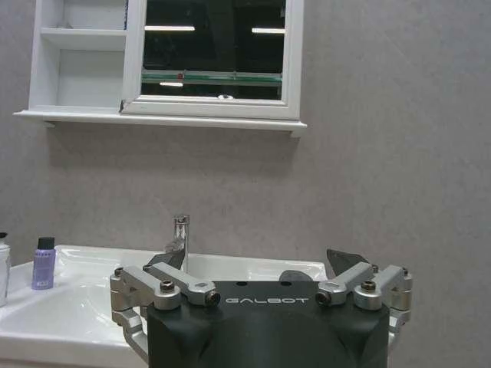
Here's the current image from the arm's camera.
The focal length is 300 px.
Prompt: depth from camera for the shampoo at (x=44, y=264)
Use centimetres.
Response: Roughly 70.7 centimetres.

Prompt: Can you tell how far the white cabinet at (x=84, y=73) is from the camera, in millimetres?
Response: Roughly 923 millimetres.

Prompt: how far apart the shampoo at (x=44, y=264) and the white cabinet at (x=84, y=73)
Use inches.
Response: Roughly 22.8 inches.

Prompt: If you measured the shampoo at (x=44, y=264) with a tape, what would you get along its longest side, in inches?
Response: Roughly 4.9 inches.

